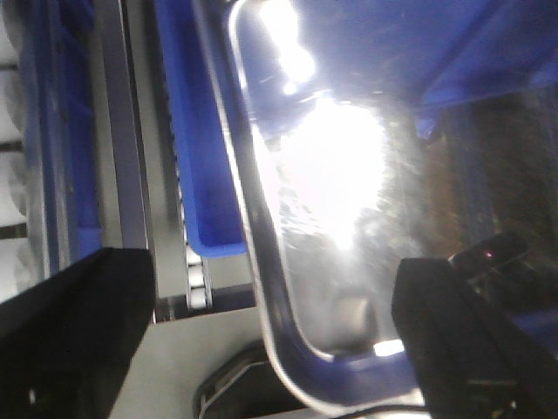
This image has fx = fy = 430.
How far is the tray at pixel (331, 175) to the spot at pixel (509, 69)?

Best guess: 12.0 cm.

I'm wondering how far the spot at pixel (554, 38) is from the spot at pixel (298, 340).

About 19.4 cm.

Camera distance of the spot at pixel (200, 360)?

113.7 cm, roughly.

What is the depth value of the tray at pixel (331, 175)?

Its depth is about 23.4 cm.

